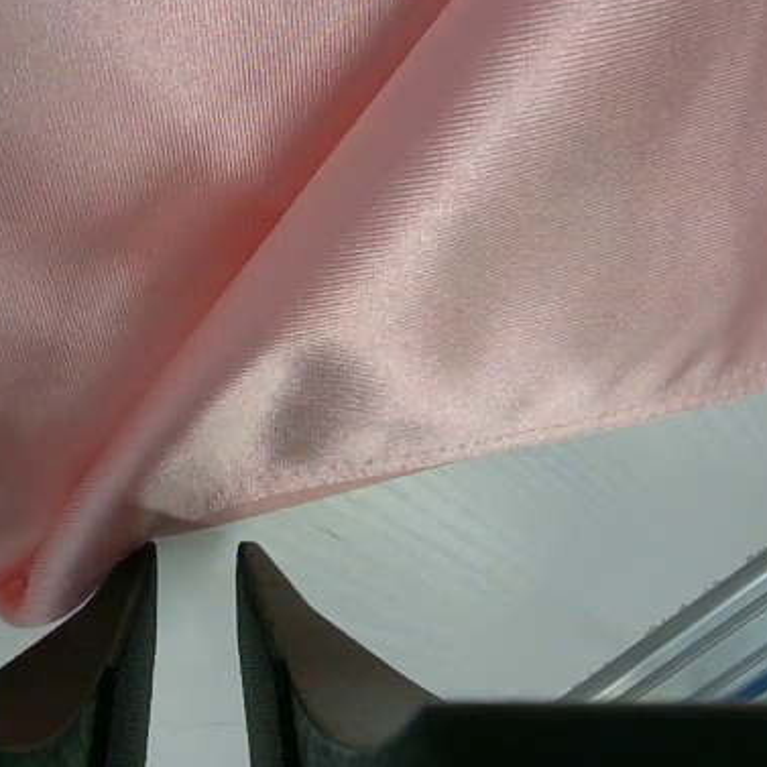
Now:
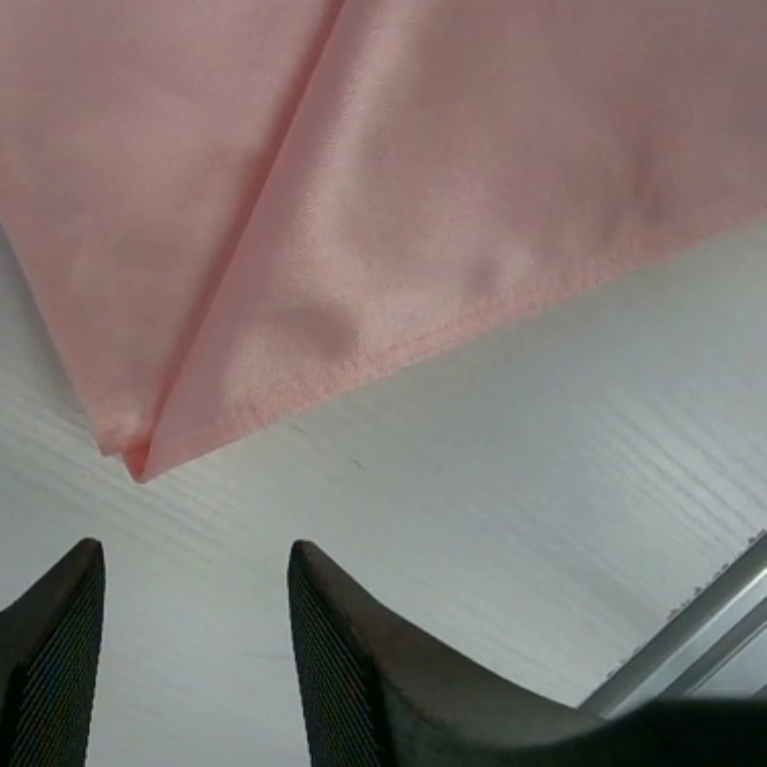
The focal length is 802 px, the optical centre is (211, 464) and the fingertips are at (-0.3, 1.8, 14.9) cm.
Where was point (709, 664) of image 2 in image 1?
[661, 674]
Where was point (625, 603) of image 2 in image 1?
[598, 628]
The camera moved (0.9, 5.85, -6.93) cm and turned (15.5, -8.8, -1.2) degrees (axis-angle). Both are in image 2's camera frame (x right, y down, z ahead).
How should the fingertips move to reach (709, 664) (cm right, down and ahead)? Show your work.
Same point in image 1: (661, 674)
Lens distortion: small
With the camera's turn undone = (661, 674) rotated by (-15.5, 8.8, 1.2) degrees = (908, 988)
Parallax in y = 988 - 664 = 324 px
Pixels from centre = 988 - 464 = 524 px
Depth = (focal length * move down - pixels from centre * move ahead) / parallax = (802 * 5.85 - 524 * (-6.93)) / 324 = (4691.7 - (-3631.32)) / 324 = 8323.02 / 324 = 25.7 cm
Right of the camera: about 16.2 cm
Down from the camera: about 6.5 cm
From the fingertips = (right, down, depth) - fingertips = (16.2, 6.5, 25.7) - (-0.3, 1.8, 14.9) = (16.5, 4.7, 10.8) cm
Between the fingers? no
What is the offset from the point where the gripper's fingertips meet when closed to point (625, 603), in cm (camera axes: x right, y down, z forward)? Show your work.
Same point in image 1: (598, 628)
Lens distortion: small
With the camera's turn undone = (598, 628) rotated by (-15.5, 8.8, 1.2) degrees = (811, 917)
Parallax in y = 917 - 603 = 314 px
Pixels from centre = 917 - 464 = 453 px
Depth = (focal length * move down - pixels from centre * move ahead) / parallax = (802 * 5.85 - 453 * (-6.93)) / 314 = (4691.7 - (-3139.29)) / 314 = 7830.99 / 314 = 24.9 cm
Right of the camera: about 13.0 cm
Down from the camera: about 4.4 cm
From the fingertips = (right, down, depth) - fingertips = (13.0, 4.4, 24.9) - (-0.3, 1.8, 14.9) = (13.3, 2.6, 10.0) cm
Between the fingers? no
